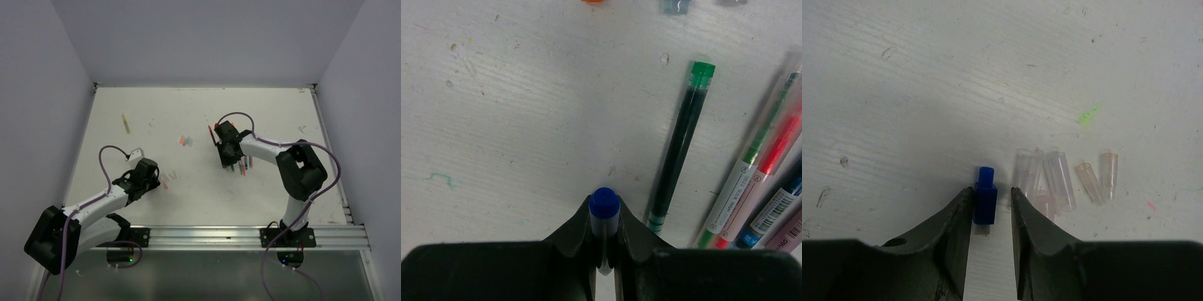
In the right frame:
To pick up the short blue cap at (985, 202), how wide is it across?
Probably around 13 mm.
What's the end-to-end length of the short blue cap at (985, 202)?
It's 35 mm long.
